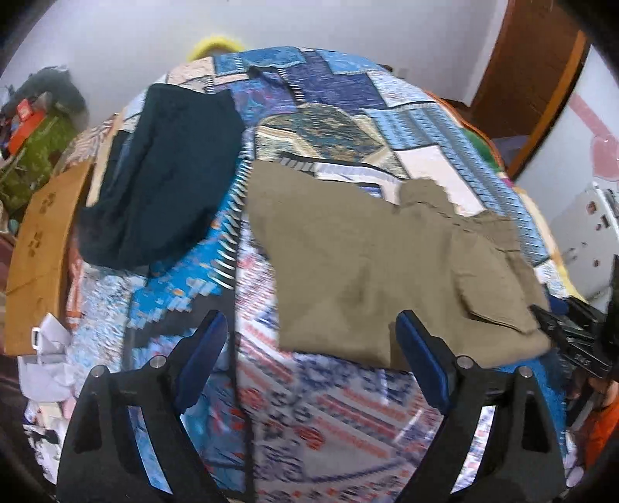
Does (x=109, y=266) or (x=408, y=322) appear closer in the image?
(x=408, y=322)

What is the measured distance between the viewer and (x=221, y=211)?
217 millimetres

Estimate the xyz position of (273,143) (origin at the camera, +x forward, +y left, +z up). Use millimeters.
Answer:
(285, 48, 138)

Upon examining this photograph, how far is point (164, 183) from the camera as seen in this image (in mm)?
276

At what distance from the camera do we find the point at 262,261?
18.9cm

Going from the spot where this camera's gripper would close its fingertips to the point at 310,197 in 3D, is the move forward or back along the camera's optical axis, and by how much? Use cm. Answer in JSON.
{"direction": "forward", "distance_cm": 6.0}

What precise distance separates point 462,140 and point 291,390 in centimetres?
48.5

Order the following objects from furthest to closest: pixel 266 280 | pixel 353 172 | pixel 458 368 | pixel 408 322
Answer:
pixel 353 172, pixel 266 280, pixel 408 322, pixel 458 368

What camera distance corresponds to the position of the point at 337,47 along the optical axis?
1037mm

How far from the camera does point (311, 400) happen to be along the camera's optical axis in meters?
0.114

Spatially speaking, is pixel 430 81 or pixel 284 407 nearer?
pixel 284 407

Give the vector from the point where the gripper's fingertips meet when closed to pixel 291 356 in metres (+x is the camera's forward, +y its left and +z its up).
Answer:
(0.003, 0.011, -0.030)

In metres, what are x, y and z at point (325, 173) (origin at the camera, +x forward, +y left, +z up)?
(0.275, -0.018, 0.091)

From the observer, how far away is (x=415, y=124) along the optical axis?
1.296 ft

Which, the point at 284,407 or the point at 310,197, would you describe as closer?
the point at 284,407

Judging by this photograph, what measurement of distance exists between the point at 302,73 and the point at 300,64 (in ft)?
0.136

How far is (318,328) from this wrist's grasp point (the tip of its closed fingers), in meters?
0.011

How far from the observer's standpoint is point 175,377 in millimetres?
60

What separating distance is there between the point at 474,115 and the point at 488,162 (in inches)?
77.48

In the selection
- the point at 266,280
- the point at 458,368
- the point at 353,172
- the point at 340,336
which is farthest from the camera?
the point at 353,172

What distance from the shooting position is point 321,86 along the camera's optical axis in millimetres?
458

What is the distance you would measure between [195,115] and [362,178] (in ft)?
0.962

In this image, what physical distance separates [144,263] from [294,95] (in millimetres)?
439

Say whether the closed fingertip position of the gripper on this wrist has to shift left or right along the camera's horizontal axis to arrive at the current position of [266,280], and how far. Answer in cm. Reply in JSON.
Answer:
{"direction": "left", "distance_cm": 3.3}

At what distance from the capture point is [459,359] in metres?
0.067

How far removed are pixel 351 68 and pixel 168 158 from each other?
1.554 feet

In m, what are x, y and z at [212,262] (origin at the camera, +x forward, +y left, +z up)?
(0.183, 0.080, -0.010)
